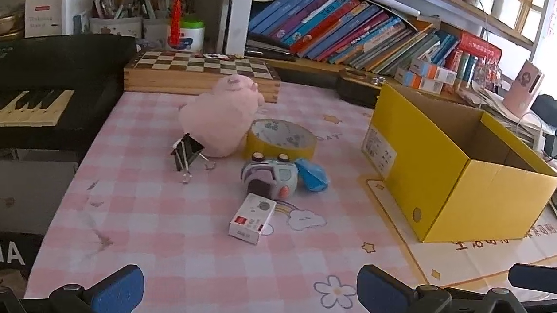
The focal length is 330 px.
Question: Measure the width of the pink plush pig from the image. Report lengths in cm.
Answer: 9.7

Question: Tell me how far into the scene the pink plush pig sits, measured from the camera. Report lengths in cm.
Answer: 37.6

